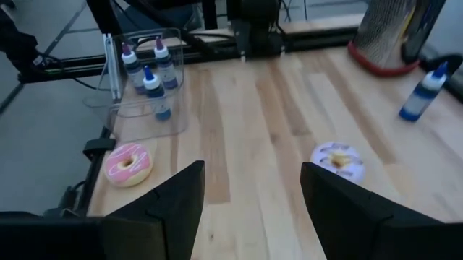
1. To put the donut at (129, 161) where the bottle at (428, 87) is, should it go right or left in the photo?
right
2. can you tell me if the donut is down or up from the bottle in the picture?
down
